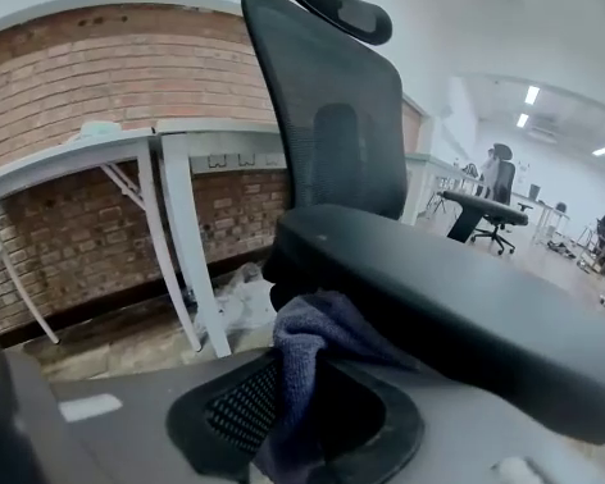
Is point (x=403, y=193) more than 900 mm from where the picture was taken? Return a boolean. false
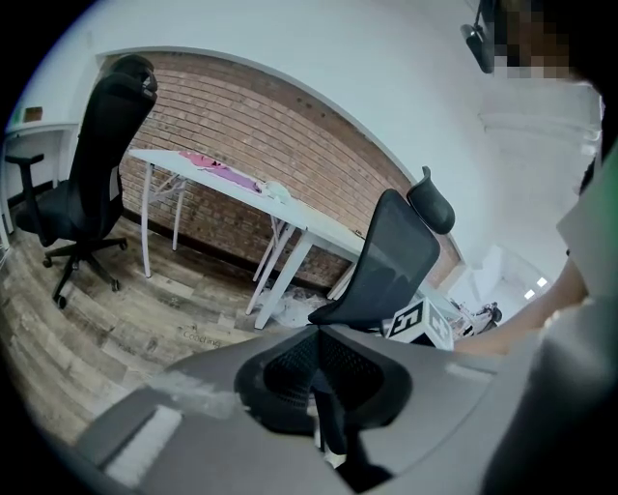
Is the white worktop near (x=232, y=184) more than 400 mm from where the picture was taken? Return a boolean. true
